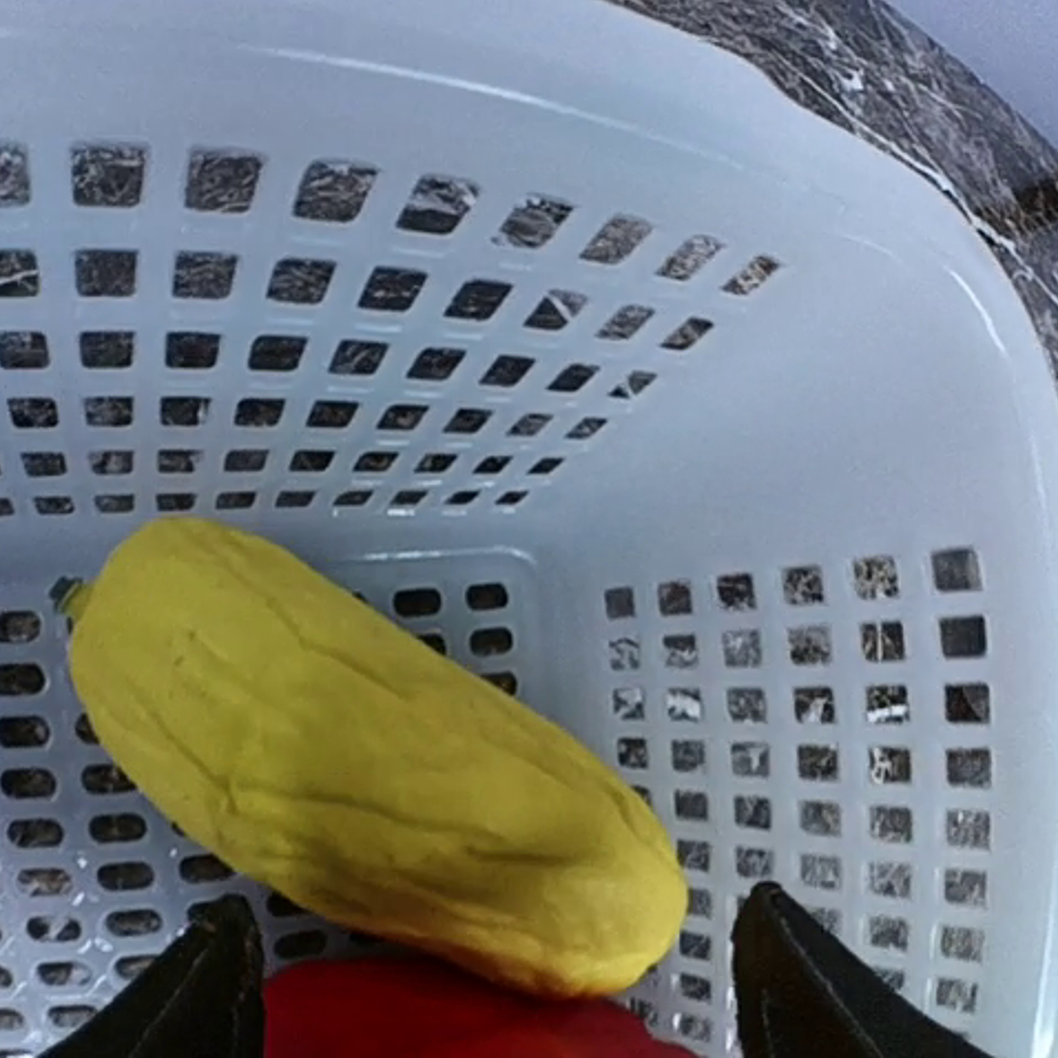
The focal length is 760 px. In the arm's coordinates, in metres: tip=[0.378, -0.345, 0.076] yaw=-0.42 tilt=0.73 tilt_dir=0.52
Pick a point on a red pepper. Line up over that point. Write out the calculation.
Red pepper: pixel (410, 1008)
Spot straight below the gripper: (465, 907)
Gap right in the picture ≈ -0.005 m
Gap up in the picture ≈ -0.021 m
Picture right, in the arm's axes = (cos(yaw), sin(yaw)) = (cos(-0.42), sin(-0.42)) = (0.913, -0.408)
Picture up, in the arm's axes = (-sin(yaw), cos(yaw)) = (0.408, 0.913)
Move = gap right × picture right + gap up × picture up = -0.005 × (0.913, -0.408) + (-0.021) × (0.408, 0.913) = (-0.013, -0.017) m
Goal = tip + move = (0.378, -0.345) + (-0.013, -0.017) = (0.365, -0.362) m
Length of the move = √((-0.013)² + (-0.017)²) = 0.021 m
Lined up already (within 0.02 m)? 0.021 ≥ 0.02, so no
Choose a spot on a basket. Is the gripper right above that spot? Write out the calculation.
Basket: pixel (623, 372)
Spot straight below the gripper: (465, 907)
Gap right in the picture ≈ 0.020 m
Gap up in the picture ≈ 0.079 m
Picture right, in the arm's axes = (cos(yaw), sin(yaw)) = (cos(-0.42), sin(-0.42)) = (0.913, -0.408)
Picture up, in the arm's axes = (-sin(yaw), cos(yaw)) = (0.408, 0.913)
Move = gap right × picture right + gap up × picture up = 0.020 × (0.913, -0.408) + 0.079 × (0.408, 0.913) = (0.050, 0.064) m
Goal = tip + move = (0.378, -0.345) + (0.050, 0.064) = (0.428, -0.281) m
Length of the move = √(0.050² + 0.064²) = 0.081 m
Lined up (within 0.02 m)? 0.081 ≥ 0.02, so no
